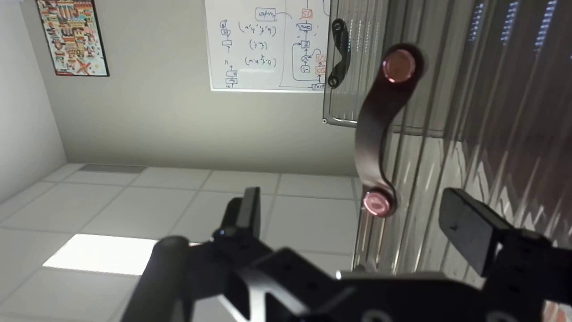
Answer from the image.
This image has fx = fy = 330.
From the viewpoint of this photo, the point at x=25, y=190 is 262 cm away.
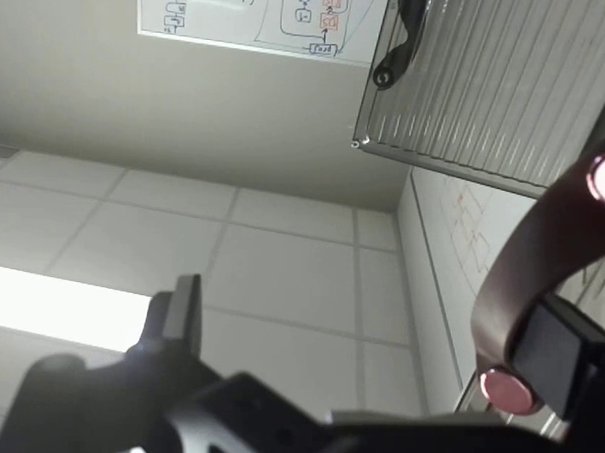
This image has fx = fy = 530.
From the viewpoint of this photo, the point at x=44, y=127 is 264 cm away.
